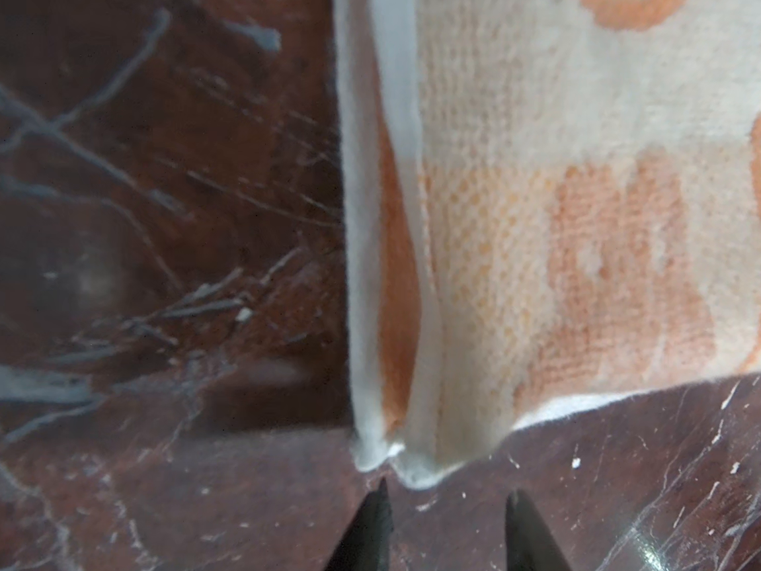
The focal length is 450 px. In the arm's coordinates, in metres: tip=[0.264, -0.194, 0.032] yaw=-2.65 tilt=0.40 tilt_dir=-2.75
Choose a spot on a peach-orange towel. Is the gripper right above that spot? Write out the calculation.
Peach-orange towel: pixel (605, 176)
Going straight down, the gripper lands at: (404, 425)
Error right in the image ≈ 0.034 m
Error up in the image ≈ 0.064 m
Image right, in the arm's axes = (cos(yaw), sin(yaw)) = (cos(-2.65), sin(-2.65)) = (-0.882, -0.472)
Image up, in the arm's axes = (-sin(yaw), cos(yaw)) = (0.472, -0.882)
Move = error right * image right + error up * image up = 0.034 * (-0.882, -0.472) + 0.064 * (0.472, -0.882) = (0.000, -0.072) m
Goal = tip + move = (0.264, -0.194) + (0.000, -0.072) = (0.264, -0.266) m
Length of the move = sqrt(0.000^2 + (-0.072)^2) = 0.072 m
Lined up (within 0.02 m)? 0.072 >= 0.02, so no
